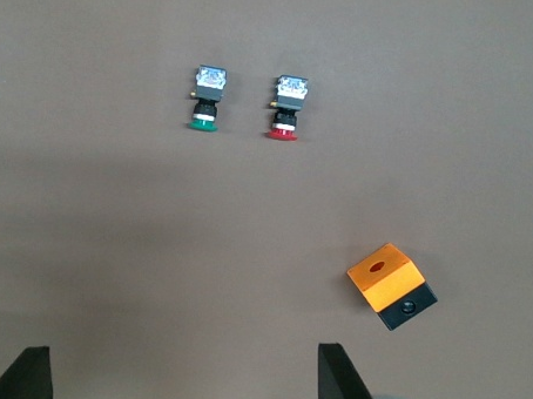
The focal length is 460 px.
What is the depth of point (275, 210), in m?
0.617
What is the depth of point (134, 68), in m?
0.584
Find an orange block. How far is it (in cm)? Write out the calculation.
Location: (385, 276)
Edge pixels: (361, 293), (410, 260)
Size in pixels = √((410 - 361)² + (293 - 260)²) = 59 px
Real size ≈ 7.1 cm
Distance = focal length × real size / size in pixels = 460 × 7.1 / 59 = 55.4 cm
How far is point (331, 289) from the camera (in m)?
0.636
